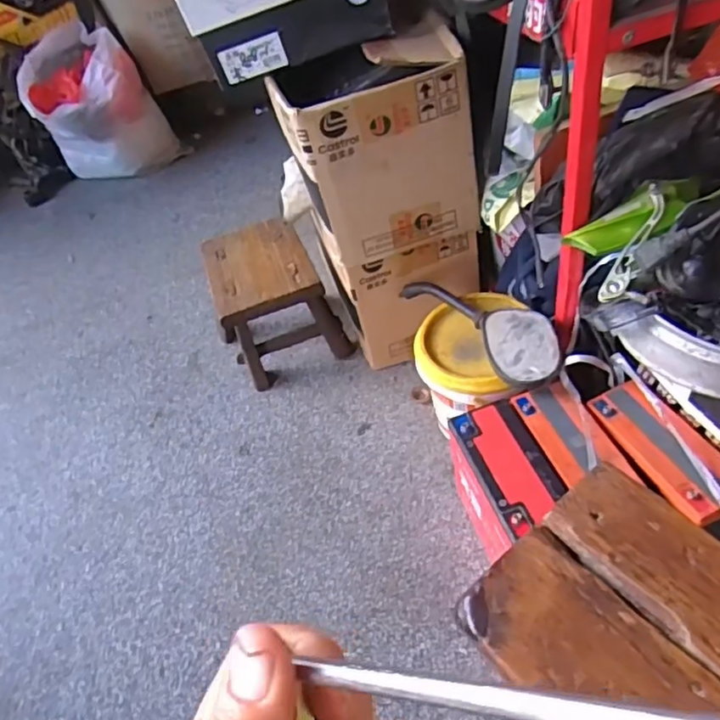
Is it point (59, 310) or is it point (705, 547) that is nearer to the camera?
point (705, 547)

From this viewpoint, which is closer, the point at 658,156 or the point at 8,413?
the point at 658,156

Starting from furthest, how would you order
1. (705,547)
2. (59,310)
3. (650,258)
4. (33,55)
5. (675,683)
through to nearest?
(33,55) > (59,310) > (650,258) > (705,547) > (675,683)

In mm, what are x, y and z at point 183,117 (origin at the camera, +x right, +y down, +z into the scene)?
(-504, -693, 1749)

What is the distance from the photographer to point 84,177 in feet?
5.550

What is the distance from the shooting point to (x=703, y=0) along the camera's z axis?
0.569 m

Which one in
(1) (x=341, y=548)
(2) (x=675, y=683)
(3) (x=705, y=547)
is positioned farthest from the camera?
(1) (x=341, y=548)

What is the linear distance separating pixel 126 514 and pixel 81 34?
130.2 centimetres

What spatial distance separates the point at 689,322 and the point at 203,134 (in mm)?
1571

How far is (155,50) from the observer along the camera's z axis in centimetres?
158.3

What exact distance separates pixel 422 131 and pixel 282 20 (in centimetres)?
21.6

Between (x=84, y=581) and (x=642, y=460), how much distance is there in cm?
75.1

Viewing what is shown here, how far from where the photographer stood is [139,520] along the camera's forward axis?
925mm

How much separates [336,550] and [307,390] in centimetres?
30.3

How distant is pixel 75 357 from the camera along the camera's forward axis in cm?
120.3

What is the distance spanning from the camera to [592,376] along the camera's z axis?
0.777m

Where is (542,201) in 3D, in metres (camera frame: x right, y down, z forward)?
(0.211, -0.183, 0.706)

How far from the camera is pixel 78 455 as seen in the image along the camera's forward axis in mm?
1032

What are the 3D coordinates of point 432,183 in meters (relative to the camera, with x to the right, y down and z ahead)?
(0.093, -0.227, 0.786)

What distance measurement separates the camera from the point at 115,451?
1.030m

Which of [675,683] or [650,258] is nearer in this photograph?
[675,683]

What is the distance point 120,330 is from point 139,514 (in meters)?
0.456

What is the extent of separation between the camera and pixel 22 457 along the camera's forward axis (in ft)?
3.429
